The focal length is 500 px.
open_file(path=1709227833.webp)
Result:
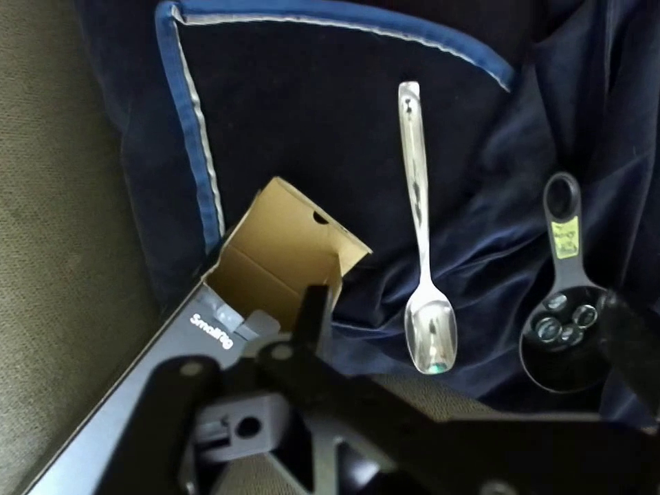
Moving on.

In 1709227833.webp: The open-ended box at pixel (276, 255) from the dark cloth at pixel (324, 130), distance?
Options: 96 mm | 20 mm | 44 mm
96 mm
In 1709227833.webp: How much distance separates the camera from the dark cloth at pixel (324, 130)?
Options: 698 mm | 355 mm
355 mm
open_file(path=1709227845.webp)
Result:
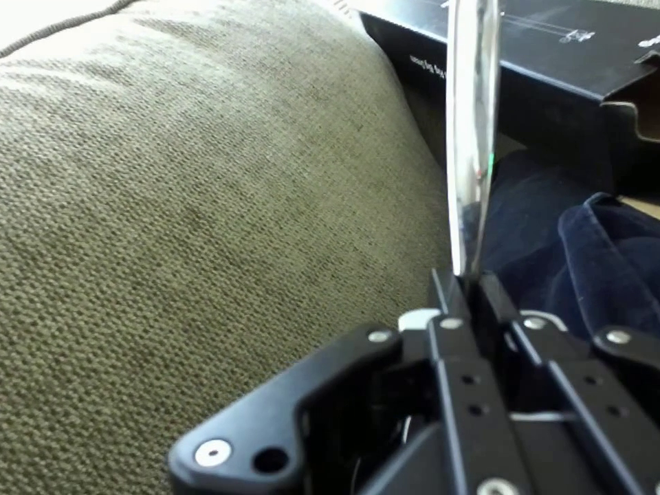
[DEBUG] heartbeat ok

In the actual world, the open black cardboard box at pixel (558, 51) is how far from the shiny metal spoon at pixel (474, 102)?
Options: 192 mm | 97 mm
192 mm
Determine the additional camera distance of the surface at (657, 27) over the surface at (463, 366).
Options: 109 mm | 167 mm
167 mm
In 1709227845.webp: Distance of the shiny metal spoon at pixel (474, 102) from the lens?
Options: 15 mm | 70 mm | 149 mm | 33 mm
149 mm
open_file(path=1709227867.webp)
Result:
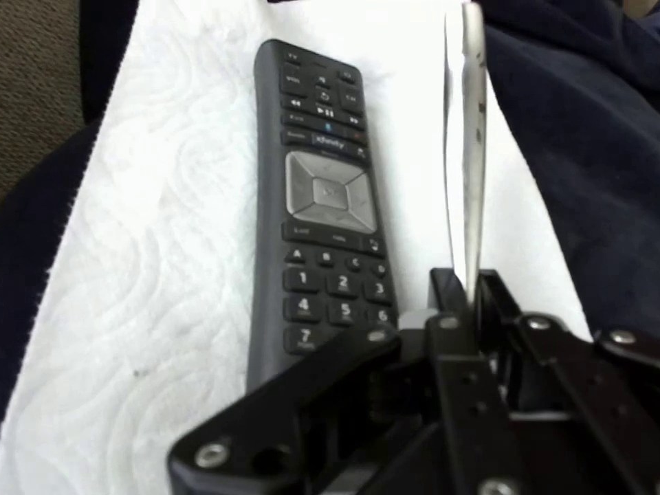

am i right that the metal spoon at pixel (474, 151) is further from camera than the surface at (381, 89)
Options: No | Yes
No
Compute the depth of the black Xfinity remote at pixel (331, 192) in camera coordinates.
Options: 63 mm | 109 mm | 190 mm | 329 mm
190 mm
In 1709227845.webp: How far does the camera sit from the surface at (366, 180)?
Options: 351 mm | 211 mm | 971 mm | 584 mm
351 mm
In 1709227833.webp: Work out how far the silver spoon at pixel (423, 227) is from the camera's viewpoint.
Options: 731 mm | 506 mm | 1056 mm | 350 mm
350 mm
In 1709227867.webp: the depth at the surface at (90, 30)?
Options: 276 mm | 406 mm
276 mm
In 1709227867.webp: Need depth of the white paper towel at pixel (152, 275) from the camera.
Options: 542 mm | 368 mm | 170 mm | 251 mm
170 mm
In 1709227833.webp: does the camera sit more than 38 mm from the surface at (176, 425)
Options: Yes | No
Yes
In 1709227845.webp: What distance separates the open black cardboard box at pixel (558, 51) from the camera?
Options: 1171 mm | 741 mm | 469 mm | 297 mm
297 mm
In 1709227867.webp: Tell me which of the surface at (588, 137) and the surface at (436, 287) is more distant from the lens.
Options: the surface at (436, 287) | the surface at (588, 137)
the surface at (588, 137)
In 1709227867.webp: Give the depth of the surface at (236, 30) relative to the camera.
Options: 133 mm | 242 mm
242 mm
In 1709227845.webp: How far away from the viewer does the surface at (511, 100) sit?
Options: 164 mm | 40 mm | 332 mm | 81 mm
332 mm
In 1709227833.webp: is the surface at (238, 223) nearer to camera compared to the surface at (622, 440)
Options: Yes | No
No
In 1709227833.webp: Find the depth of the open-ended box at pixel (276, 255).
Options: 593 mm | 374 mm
374 mm
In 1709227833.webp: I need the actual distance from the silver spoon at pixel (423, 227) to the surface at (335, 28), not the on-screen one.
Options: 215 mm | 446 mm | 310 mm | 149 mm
149 mm
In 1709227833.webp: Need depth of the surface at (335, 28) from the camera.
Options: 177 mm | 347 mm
347 mm
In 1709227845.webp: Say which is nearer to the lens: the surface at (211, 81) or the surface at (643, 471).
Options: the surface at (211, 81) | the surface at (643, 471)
the surface at (643, 471)
